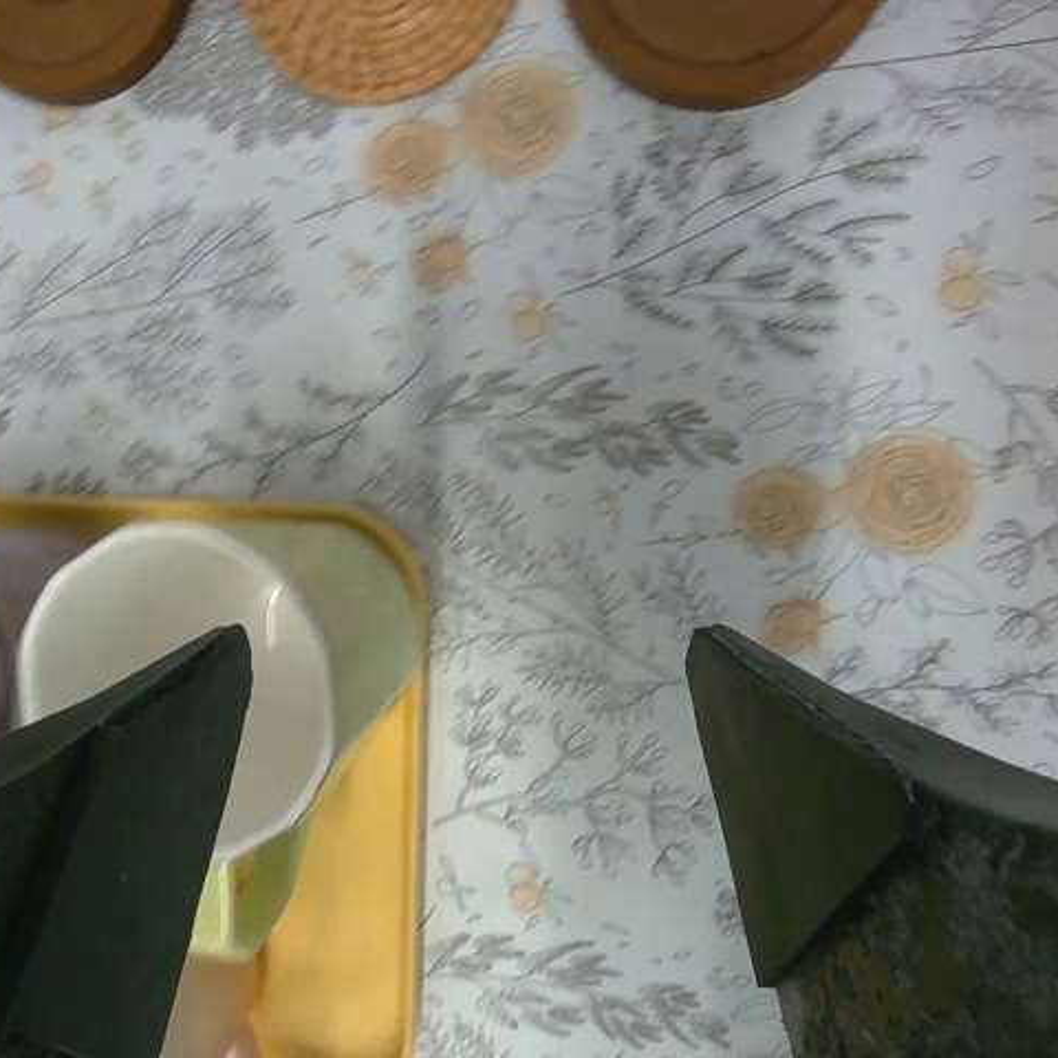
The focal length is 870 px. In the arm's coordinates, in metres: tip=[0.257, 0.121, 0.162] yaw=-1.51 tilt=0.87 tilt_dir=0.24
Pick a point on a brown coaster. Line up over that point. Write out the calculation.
Brown coaster: at (56, 49)
Where the gripper would land: (568, 580)
Gap right in the image ≈ -0.187 m
Gap up in the image ≈ 0.197 m
Image right, in the arm's axes = (cos(yaw), sin(yaw)) = (cos(-1.51), sin(-1.51)) = (0.061, -0.998)
Image up, in the arm's axes = (-sin(yaw), cos(yaw)) = (0.998, 0.061)
Move = gap right · image right + gap up · image up = -0.187 · (0.061, -0.998) + 0.197 · (0.998, 0.061) = (0.185, 0.199) m
Target = tip + move = (0.257, 0.121) + (0.185, 0.199) = (0.442, 0.320) m
Length of the move = √(0.185² + 0.199²) = 0.272 m
Lined up already (within 0.02 m)? 0.272 ≥ 0.02, so no
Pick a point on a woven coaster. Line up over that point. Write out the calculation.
Woven coaster: at (349, 49)
Where the gripper would land: (568, 580)
Gap right in the image ≈ -0.075 m
Gap up in the image ≈ 0.187 m
Image right, in the arm's axes = (cos(yaw), sin(yaw)) = (cos(-1.51), sin(-1.51)) = (0.061, -0.998)
Image up, in the arm's axes = (-sin(yaw), cos(yaw)) = (0.998, 0.061)
Move = gap right · image right + gap up · image up = -0.075 · (0.061, -0.998) + 0.187 · (0.998, 0.061) = (0.182, 0.086) m
Target = tip + move = (0.257, 0.121) + (0.182, 0.086) = (0.439, 0.207) m
Length of the move = √(0.182² + 0.086²) = 0.201 m
Lined up already (within 0.02 m)? 0.201 ≥ 0.02, so no
